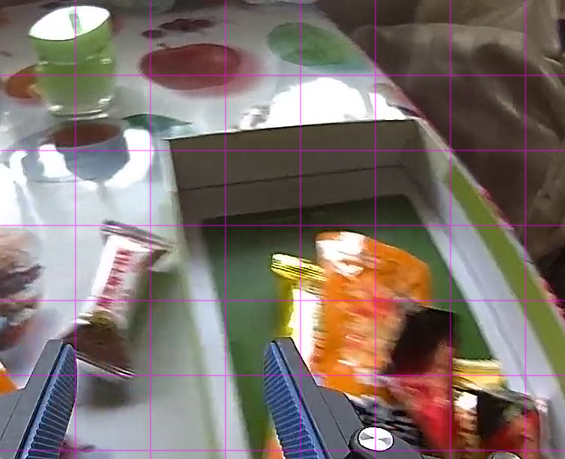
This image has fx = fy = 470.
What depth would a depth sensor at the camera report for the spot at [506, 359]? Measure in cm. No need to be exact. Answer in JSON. {"answer_cm": 20}
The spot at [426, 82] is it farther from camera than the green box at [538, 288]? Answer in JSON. {"answer": true}
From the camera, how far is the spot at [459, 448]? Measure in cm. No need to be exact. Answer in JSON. {"answer_cm": 13}
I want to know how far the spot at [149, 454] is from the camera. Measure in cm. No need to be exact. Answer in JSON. {"answer_cm": 15}
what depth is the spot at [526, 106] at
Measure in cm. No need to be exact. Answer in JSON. {"answer_cm": 52}
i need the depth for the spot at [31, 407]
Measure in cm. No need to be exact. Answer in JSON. {"answer_cm": 8}
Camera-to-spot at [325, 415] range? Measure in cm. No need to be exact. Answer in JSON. {"answer_cm": 9}
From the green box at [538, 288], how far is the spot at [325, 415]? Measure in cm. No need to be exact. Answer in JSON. {"answer_cm": 14}
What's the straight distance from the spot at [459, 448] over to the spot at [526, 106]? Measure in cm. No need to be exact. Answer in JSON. {"answer_cm": 51}
